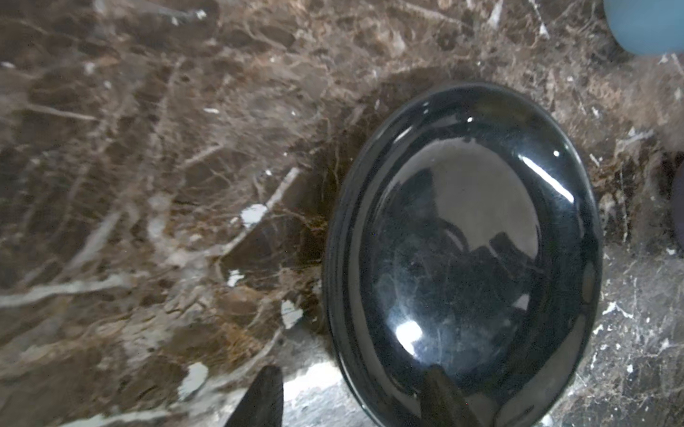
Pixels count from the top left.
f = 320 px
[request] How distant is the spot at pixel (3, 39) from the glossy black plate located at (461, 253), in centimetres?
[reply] approx. 17.8 centimetres
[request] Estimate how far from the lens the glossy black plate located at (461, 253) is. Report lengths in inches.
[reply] approx. 5.8 inches
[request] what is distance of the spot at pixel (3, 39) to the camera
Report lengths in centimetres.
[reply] approx. 9.8 centimetres
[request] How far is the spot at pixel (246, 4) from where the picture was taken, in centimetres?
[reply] approx. 12.1 centimetres
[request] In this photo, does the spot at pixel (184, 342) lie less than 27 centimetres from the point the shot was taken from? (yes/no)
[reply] yes
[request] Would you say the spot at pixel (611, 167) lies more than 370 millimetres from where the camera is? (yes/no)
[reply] no
